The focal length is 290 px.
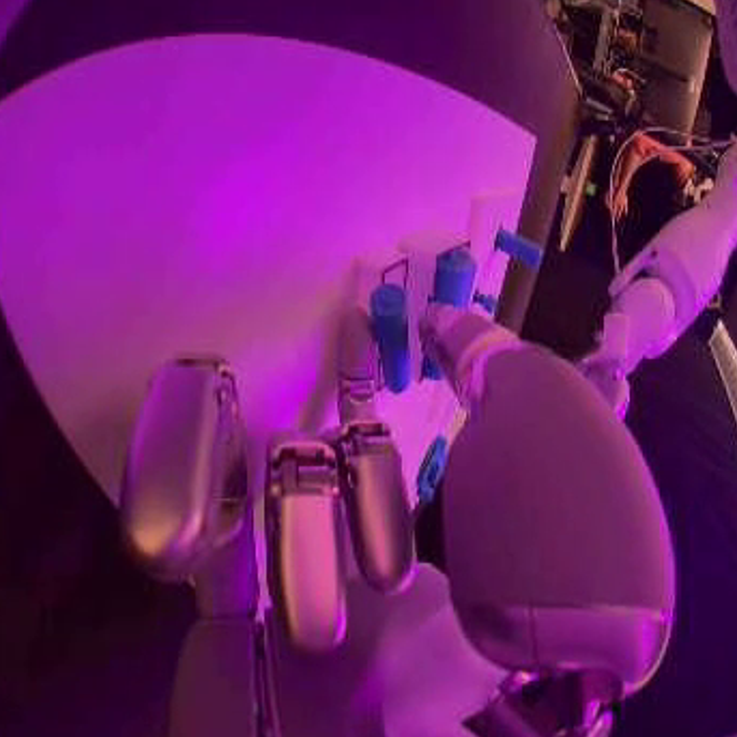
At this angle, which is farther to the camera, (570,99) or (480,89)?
(570,99)

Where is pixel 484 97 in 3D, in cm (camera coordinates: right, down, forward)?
(6.7, -13.9, 14.4)

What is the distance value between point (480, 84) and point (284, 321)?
0.158m

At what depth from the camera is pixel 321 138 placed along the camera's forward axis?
0.085m

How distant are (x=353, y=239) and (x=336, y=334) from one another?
0.033 metres

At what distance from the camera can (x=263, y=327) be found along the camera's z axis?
0.314ft

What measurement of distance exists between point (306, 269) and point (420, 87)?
8.3 cm

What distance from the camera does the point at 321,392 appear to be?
0.432 ft

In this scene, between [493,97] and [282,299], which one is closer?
[282,299]

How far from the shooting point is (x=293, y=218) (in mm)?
90

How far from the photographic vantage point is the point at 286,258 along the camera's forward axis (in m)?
0.094

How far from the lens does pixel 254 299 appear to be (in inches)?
3.53

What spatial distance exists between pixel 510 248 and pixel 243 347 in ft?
0.711

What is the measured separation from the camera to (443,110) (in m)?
0.123

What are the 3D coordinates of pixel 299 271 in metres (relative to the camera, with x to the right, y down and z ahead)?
(-0.024, -0.027, 0.100)

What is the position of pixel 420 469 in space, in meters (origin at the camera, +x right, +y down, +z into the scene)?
(0.058, 0.092, 0.318)

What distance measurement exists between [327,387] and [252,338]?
0.157 feet

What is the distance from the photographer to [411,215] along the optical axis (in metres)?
0.136

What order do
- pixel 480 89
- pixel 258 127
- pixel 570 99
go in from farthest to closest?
pixel 570 99 > pixel 480 89 > pixel 258 127

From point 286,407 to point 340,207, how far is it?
0.217 ft

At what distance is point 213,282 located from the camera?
77 mm

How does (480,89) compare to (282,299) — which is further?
(480,89)

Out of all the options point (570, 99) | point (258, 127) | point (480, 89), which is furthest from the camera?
point (570, 99)
